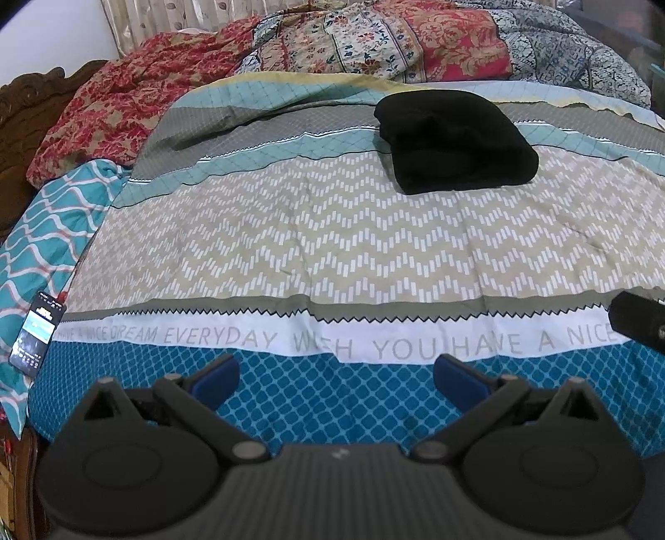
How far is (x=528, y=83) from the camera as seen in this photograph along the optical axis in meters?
0.48

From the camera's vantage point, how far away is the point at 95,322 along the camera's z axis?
1.105 ft

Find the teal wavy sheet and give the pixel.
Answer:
(38, 233)

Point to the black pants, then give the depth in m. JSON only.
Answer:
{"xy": [453, 141], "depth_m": 0.318}

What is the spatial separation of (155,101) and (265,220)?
654 millimetres

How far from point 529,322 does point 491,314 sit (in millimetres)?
37

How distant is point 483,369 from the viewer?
0.22 meters

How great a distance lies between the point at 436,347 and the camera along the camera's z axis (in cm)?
24.3

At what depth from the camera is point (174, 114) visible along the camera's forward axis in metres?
0.61

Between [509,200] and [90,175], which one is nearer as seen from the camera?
[509,200]

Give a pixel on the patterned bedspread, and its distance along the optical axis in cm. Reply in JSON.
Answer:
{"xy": [333, 249], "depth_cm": 32.6}

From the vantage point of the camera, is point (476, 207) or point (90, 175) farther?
point (90, 175)

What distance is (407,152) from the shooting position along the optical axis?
0.35 metres

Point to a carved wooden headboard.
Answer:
[25, 108]

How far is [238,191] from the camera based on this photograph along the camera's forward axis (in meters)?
0.44

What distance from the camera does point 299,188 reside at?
40.1 centimetres

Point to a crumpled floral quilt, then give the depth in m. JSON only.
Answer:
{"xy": [374, 46], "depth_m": 0.499}

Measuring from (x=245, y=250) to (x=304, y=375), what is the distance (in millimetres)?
169

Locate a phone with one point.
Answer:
(38, 332)

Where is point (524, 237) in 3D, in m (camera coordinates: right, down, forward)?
(0.196, -0.051, 0.286)

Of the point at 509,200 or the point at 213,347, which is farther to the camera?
the point at 509,200

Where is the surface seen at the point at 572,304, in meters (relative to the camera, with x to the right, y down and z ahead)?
(0.213, 0.017, 0.225)

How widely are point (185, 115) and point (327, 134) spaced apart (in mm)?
401
